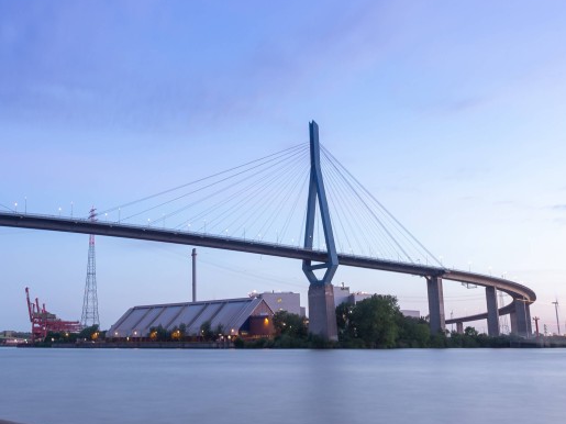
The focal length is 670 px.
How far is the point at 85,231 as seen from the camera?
1642 inches

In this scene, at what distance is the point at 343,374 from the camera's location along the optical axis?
716 inches

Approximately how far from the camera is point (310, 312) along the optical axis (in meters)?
49.0

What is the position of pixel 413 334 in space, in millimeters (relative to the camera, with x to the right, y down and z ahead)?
(10891, 10405, 58547)

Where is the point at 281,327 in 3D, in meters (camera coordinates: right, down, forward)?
(-0.27, 11.74, 68.41)

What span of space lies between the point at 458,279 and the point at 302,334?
47.3ft

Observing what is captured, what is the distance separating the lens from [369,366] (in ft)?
77.3

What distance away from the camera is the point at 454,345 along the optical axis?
6214 centimetres

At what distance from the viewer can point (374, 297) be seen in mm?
56200

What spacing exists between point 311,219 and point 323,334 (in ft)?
27.0

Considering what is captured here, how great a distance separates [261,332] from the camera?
79004 mm

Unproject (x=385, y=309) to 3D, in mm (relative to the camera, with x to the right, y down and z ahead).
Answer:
(7934, 7728, 54535)

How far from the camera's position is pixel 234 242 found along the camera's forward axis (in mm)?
45671

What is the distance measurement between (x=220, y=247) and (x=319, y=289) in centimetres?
774

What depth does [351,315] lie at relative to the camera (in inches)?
2155
